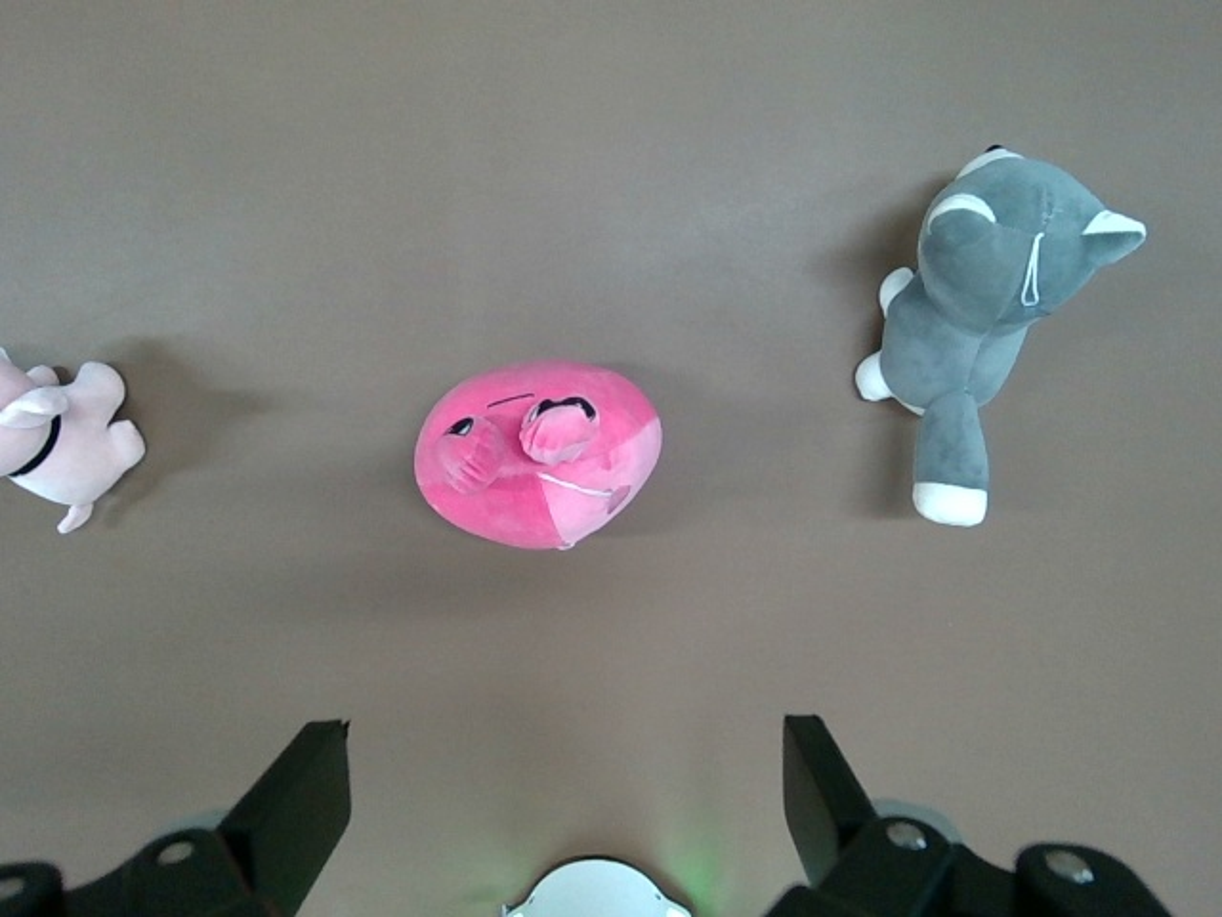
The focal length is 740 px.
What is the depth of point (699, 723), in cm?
70.4
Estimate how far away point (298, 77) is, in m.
0.604
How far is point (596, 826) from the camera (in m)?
0.726
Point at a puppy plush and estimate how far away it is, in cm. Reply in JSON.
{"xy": [58, 446], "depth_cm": 58.4}
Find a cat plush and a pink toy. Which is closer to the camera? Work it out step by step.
Cat plush: pixel (984, 321), depth ≈ 51.6 cm
Pink toy: pixel (539, 453), depth ≈ 46.5 cm
Compare the depths: 46.5 < 51.6
Answer: pink toy
